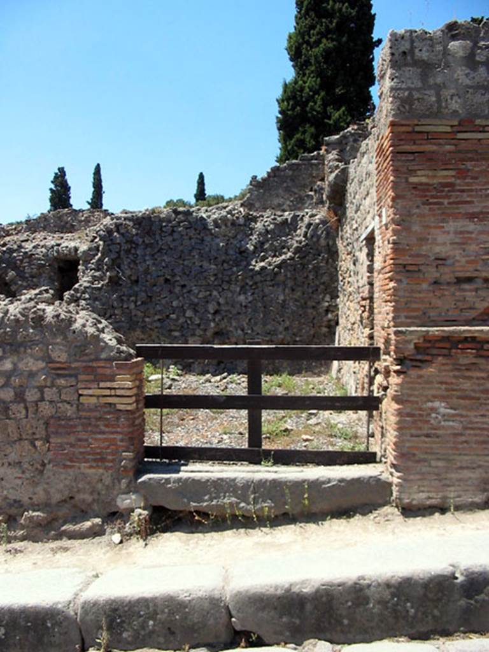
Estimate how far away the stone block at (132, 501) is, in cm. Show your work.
Endpoints: (115, 501), (144, 501)
Physical span ≈ 24.9 cm
Apparent span = 144 − 115 = 29 px
Focal length ≈ 530 px
Distance = focal length × physical span / apparent span = 530 × 24.9 / 29 = 455.1 cm
